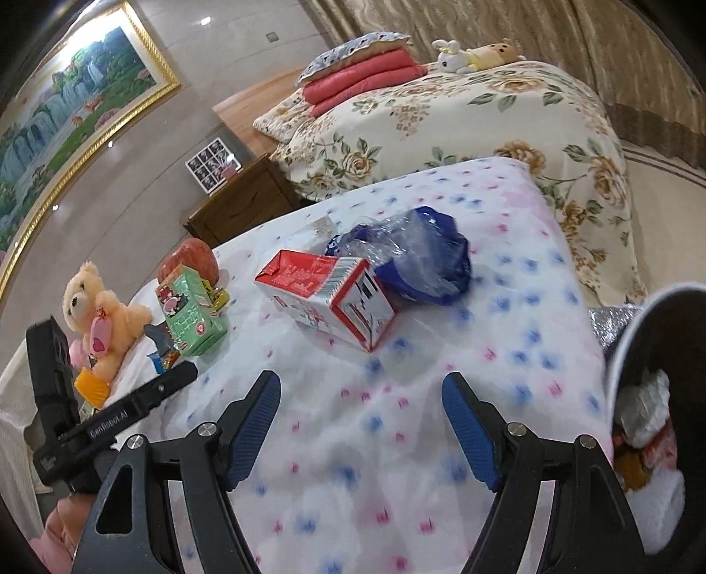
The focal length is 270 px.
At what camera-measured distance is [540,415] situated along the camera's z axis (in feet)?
0.301

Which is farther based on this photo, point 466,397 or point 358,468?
point 358,468

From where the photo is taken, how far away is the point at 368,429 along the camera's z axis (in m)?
0.126

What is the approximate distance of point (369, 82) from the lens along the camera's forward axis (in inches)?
35.73

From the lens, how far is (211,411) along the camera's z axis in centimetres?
18.4

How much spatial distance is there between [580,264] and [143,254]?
1974 mm

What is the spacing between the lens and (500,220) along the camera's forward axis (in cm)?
17.0

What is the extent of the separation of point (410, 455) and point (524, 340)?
7.9cm

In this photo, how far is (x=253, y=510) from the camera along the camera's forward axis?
0.385 feet

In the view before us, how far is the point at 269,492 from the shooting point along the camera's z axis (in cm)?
12.3

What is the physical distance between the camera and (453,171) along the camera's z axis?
0.826ft

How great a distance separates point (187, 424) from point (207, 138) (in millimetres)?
1680

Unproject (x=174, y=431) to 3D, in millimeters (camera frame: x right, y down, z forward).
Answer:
(-170, 118, 188)

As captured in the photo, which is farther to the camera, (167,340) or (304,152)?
(304,152)

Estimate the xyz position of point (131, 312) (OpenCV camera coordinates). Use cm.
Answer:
(-43.4, 1.7, 38.4)

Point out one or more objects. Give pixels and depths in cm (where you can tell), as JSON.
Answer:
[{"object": "flowered bed", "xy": [463, 118], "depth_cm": 58.7}, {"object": "red-and-white carton", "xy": [331, 298], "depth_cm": 12.9}, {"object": "black trash bin", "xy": [652, 353]}, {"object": "blue plastic bag", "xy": [419, 261], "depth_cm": 13.3}, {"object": "plush bear", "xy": [103, 313]}, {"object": "apple", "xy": [190, 261]}]

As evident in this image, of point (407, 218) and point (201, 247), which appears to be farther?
point (201, 247)

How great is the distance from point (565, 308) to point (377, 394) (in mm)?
112
